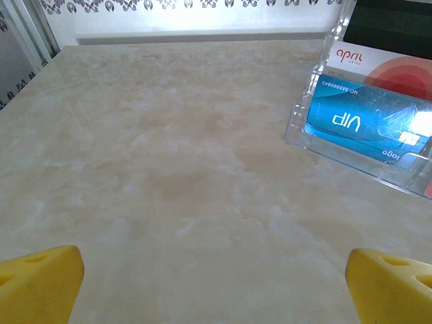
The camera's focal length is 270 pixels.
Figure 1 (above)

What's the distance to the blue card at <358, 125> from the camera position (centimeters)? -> 20.7 cm
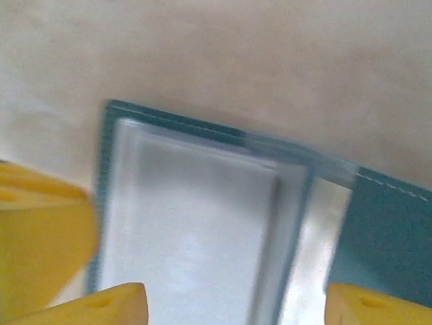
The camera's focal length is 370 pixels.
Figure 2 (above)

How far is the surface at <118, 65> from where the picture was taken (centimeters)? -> 15.0 cm
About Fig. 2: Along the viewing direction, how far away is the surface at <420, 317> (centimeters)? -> 6.9 cm
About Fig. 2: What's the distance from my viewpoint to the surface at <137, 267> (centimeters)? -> 15.6 cm
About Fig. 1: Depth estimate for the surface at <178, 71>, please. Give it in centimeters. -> 33.5 cm
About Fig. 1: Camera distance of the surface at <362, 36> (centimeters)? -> 20.6 cm
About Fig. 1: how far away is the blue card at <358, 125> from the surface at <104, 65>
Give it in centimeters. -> 31.8 cm
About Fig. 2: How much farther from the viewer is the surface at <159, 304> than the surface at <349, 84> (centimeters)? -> 3.5 cm
